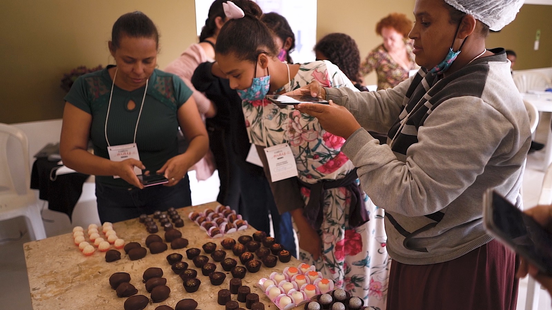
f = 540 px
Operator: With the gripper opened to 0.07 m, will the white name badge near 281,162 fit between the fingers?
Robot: No
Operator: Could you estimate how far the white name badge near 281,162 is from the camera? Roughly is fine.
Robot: Roughly 1.8 m
